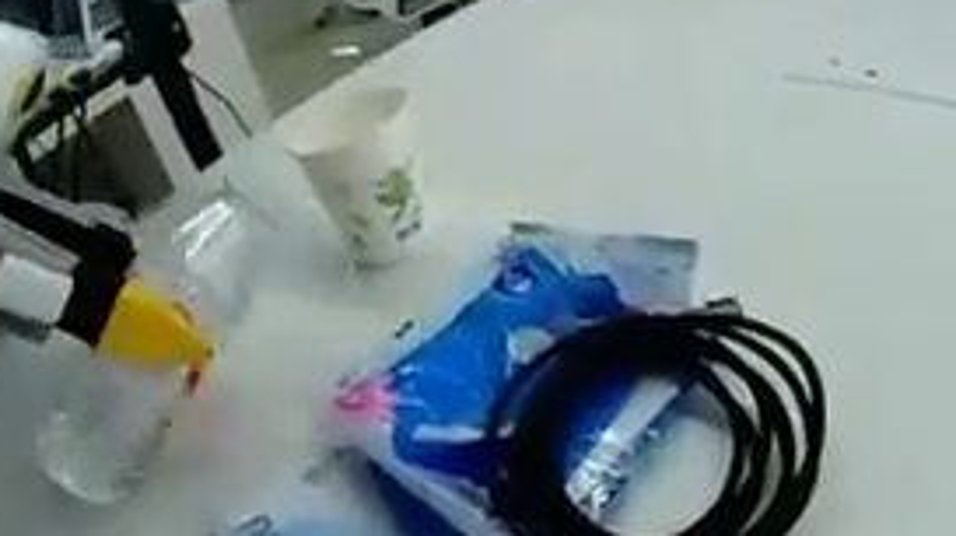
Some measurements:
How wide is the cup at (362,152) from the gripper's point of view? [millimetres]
54 mm.
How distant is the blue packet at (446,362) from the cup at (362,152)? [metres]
0.126 m.
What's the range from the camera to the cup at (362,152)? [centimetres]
34.5 cm.
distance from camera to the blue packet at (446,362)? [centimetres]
30.0 cm.
